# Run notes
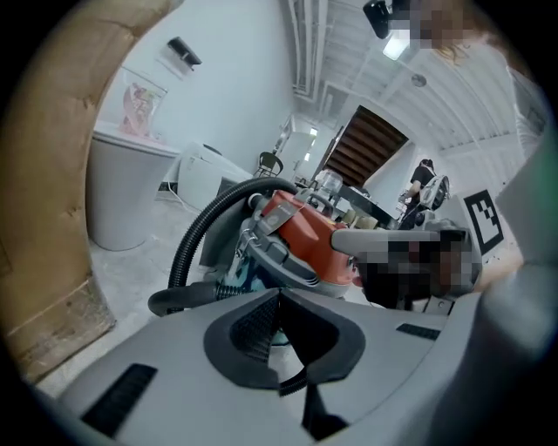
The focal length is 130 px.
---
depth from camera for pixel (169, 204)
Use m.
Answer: 0.84 m.
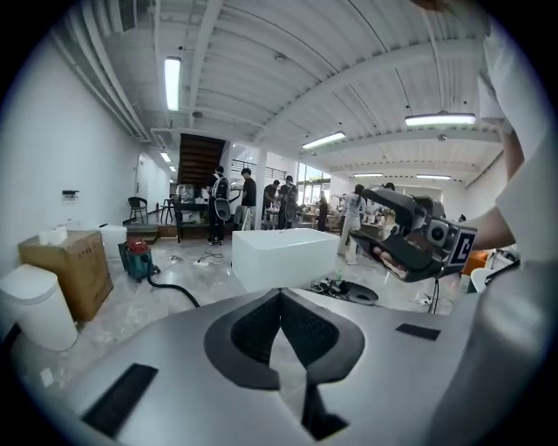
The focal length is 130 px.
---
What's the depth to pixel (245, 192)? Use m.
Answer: 2.95 m.
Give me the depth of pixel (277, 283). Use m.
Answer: 1.35 m.
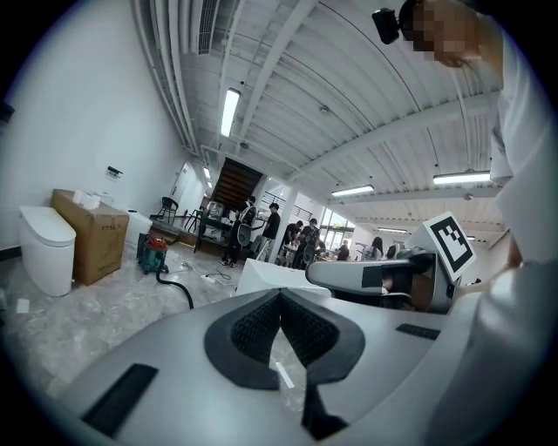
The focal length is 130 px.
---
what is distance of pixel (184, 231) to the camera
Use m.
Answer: 2.99 m.
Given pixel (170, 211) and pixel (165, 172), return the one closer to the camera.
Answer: Pixel (165, 172).
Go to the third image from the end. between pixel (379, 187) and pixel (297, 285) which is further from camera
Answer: Pixel (379, 187).
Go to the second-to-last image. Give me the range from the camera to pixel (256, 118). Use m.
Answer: 2.51 m.
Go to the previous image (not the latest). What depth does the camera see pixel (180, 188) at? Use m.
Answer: 3.47 m.
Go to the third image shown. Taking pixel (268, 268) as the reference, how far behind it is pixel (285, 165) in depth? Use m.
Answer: 1.94 m.
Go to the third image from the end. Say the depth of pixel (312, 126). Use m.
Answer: 3.41 m.
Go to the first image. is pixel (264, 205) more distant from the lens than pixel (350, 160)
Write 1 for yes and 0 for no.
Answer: 0
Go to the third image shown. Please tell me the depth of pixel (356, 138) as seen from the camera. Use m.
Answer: 1.79 m.
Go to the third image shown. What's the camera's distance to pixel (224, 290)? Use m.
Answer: 1.70 m.
